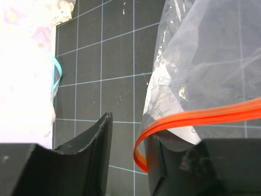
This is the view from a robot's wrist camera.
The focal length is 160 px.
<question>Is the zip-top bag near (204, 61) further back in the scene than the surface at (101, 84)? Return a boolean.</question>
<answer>false</answer>
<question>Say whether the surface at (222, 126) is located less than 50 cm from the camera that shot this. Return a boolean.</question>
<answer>true</answer>
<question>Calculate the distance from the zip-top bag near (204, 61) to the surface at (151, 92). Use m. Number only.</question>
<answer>0.118</answer>
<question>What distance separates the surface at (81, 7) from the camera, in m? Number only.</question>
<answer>0.493</answer>
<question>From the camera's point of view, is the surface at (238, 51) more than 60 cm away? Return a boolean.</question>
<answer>false</answer>
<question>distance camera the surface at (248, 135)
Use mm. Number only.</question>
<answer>247</answer>
